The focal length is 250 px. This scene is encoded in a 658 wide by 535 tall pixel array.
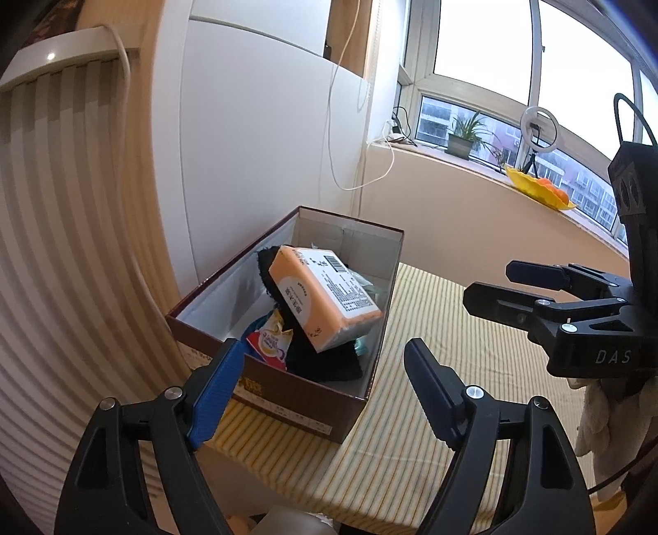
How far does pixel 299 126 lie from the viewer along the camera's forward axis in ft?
1.310

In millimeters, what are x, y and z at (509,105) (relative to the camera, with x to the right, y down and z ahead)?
(999, -896, 856)

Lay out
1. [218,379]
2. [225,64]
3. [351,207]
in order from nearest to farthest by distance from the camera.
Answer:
[218,379] → [225,64] → [351,207]

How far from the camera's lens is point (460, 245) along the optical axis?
0.698 m

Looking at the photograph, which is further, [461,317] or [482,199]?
[482,199]

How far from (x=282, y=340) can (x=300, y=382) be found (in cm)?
7.5

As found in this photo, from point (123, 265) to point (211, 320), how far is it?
0.142m

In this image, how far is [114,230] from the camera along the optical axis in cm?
22.8

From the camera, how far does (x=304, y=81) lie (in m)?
0.352

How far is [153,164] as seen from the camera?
19.6 centimetres

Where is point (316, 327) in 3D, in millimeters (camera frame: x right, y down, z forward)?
(-7, 52, 234)

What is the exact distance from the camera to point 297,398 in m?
0.184

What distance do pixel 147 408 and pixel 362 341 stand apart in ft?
0.873

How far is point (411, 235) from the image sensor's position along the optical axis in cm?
76.1

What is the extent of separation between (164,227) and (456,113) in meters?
1.460

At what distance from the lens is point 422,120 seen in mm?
1161

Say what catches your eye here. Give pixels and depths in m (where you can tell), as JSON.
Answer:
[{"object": "ribbed wall panel", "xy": [62, 247]}, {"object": "maroon cardboard box", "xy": [288, 395], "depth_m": 0.188}, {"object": "small colourful packet", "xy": [269, 342], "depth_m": 0.257}, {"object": "orange tissue pack", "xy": [325, 296], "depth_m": 0.238}, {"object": "potted plant", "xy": [465, 136], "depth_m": 1.006}]

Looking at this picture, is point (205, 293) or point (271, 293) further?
point (271, 293)
